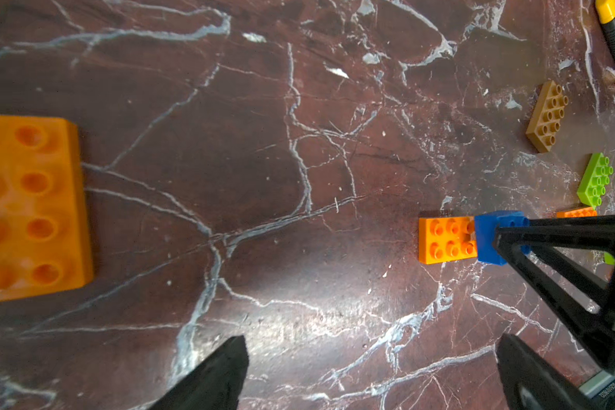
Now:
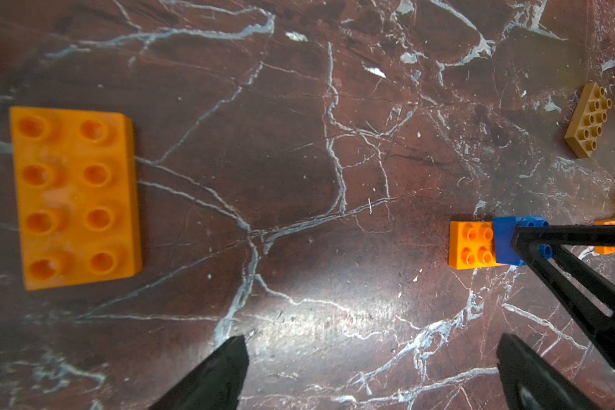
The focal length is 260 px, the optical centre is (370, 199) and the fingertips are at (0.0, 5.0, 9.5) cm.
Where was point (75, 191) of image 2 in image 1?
[13, 200]
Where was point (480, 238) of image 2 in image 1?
[447, 233]
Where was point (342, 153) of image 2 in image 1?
[306, 153]
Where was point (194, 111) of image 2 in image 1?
[146, 114]
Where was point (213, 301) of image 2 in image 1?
[174, 308]
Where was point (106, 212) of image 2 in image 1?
[49, 221]
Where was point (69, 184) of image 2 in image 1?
[7, 193]
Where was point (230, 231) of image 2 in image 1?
[190, 236]
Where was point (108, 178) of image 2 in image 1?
[50, 186]
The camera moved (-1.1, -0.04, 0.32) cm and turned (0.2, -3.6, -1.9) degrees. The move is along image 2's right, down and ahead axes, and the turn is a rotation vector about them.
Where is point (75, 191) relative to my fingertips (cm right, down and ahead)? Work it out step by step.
In image 1: (13, 200)
Lens distortion: small
Corrected for the turn = (13, 200) rotated by (-0.2, 3.6, 1.9) degrees = (57, 190)
Parallax in x = 57 - 75 = -18 px
Pixels from centre = 57 - 370 = -313 px
Depth = (focal length · move right - pixels from centre · move ahead) / parallax = (260 · (-1.1) - (-313) · 0.32) / (-18) = (-286 - (-100.16)) / (-18) = -185.84 / (-18) = 10.3 cm
Right of the camera = (x - centre x) · depth / focal length = (75 - 370) · 10.3 / 260 = -11.7 cm
Down from the camera = (y - centre y) · depth / focal length = (191 - 199) · 10.3 / 260 = -0.3 cm
From the fingertips = (right, down, depth) - fingertips = (-11.7, -0.3, 10.3) - (0.0, 5.0, 9.5) = (-11.7, -5.3, 0.8) cm
Would closing now pinch that exact spot? no
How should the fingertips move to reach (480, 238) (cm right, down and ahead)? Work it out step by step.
In image 1: (447, 233)
Lens distortion: small
Corrected for the turn = (447, 233) rotated by (-0.2, 3.6, 1.9) degrees = (464, 238)
Parallax in x = 464 - 480 = -16 px
Pixels from centre = 464 - 370 = 94 px
Depth = (focal length · move right - pixels from centre · move ahead) / parallax = (260 · (-1.1) - 94 · 0.32) / (-16) = (-286 - 30.08) / (-16) = -316.08 / (-16) = 19.8 cm
Right of the camera ≈ 8.3 cm
Down from the camera ≈ 2.8 cm
From the fingertips = (right, down, depth) - fingertips = (8.3, 2.8, 19.8) - (0.0, 5.0, 9.5) = (8.3, -2.2, 10.3) cm
Would closing now pinch that exact spot? no
